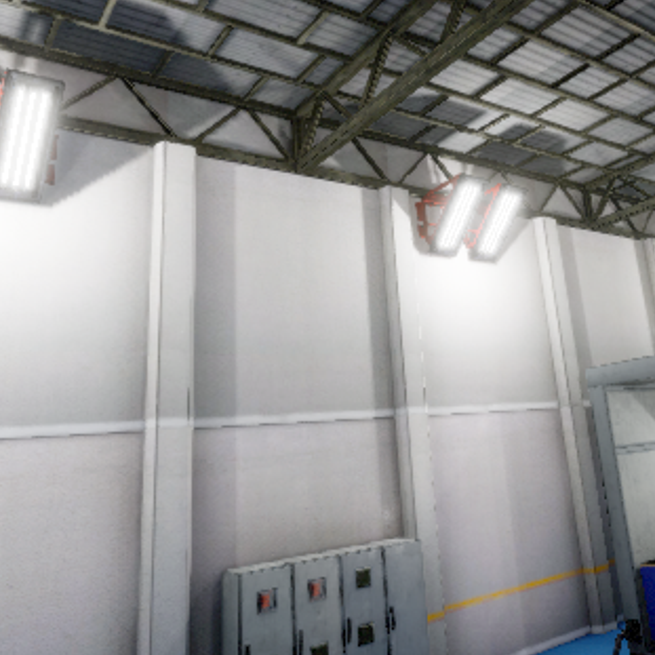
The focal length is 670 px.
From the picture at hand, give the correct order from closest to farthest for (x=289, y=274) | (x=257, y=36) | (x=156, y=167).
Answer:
(x=257, y=36)
(x=156, y=167)
(x=289, y=274)

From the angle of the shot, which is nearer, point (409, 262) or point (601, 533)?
point (409, 262)

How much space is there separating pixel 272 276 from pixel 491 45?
487 centimetres

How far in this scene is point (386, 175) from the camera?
12.2 meters

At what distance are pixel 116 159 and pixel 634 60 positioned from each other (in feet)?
26.5

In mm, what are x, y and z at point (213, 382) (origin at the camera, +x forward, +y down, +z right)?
(9935, 681, -1482)

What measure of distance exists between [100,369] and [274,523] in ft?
10.3

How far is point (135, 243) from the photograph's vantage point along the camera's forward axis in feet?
32.0

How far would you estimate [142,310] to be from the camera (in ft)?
31.6

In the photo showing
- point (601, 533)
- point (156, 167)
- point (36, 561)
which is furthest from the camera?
point (601, 533)

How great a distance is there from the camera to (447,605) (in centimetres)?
1111

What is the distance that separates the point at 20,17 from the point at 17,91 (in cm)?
141

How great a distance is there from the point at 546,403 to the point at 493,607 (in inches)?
149

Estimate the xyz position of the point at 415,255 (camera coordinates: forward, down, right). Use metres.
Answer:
(12.13, -1.35, 1.67)

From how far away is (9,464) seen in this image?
864 cm

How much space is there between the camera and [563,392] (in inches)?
517

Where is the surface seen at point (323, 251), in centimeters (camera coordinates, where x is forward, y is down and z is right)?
(1118, -130, 0)

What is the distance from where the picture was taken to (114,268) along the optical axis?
9.55m

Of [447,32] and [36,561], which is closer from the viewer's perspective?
[447,32]

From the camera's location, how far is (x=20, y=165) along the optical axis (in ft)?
28.8

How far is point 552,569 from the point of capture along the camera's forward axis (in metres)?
12.3

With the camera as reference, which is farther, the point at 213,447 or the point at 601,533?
the point at 601,533

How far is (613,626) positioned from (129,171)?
11.4 meters
